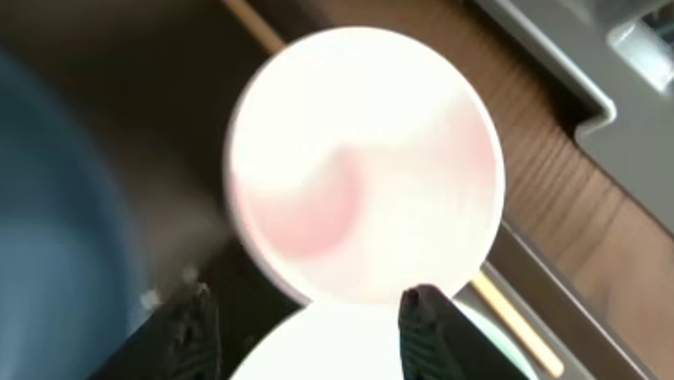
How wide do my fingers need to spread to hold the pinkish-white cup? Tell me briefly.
Side to side, the width of the pinkish-white cup is about 7.6 centimetres.
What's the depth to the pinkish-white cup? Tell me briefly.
The pinkish-white cup has a depth from the camera of 16.3 centimetres.
